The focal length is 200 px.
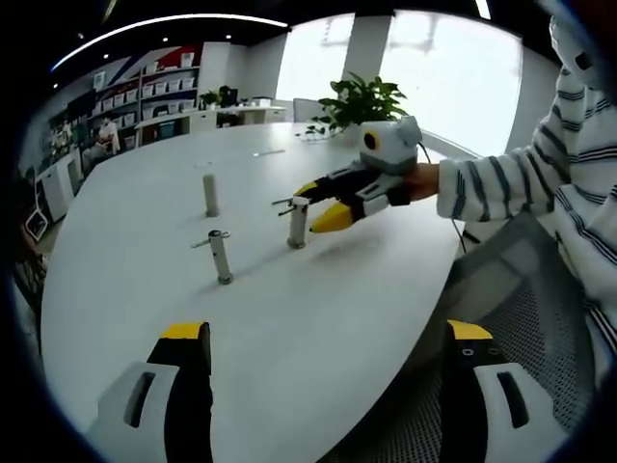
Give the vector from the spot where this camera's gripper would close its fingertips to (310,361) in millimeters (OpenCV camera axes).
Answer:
(-14, 53, 41)

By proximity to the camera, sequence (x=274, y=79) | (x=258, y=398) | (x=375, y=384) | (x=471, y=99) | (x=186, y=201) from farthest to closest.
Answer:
(x=274, y=79) > (x=471, y=99) > (x=186, y=201) > (x=375, y=384) > (x=258, y=398)

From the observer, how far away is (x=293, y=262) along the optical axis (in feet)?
0.818

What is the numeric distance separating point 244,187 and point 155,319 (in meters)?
0.303

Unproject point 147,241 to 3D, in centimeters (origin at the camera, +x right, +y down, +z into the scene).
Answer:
(-25.9, 0.9, 22.1)

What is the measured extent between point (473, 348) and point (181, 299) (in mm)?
248

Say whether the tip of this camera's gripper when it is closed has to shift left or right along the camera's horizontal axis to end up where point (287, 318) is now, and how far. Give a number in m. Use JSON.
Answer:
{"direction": "left", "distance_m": 0.037}

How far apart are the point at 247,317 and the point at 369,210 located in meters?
0.183

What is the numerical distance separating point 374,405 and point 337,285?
14.1 cm

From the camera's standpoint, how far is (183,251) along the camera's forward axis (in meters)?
0.226

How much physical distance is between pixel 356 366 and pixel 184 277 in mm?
208

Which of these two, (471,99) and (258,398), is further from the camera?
(471,99)

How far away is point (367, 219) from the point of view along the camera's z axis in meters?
0.362

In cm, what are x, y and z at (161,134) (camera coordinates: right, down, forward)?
(-359.3, -226.3, 306.8)

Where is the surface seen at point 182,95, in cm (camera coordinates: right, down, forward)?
(-321.5, -322.2, 302.3)

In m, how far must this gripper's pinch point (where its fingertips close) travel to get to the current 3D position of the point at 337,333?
0.078

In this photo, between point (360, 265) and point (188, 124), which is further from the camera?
point (188, 124)

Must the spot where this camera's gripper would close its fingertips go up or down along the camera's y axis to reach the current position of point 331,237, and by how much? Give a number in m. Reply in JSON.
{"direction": "up", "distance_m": 0.056}

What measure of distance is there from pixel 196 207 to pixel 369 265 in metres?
0.300

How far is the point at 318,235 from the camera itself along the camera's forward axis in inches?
11.78

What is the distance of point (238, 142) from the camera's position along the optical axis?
679 mm

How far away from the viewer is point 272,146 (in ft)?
2.203

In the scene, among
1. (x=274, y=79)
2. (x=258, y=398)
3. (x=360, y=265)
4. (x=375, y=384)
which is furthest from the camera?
(x=274, y=79)

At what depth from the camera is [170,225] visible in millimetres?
259

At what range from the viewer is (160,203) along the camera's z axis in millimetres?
299

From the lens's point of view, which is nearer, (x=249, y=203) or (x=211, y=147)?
(x=249, y=203)

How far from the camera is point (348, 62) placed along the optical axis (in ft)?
7.137
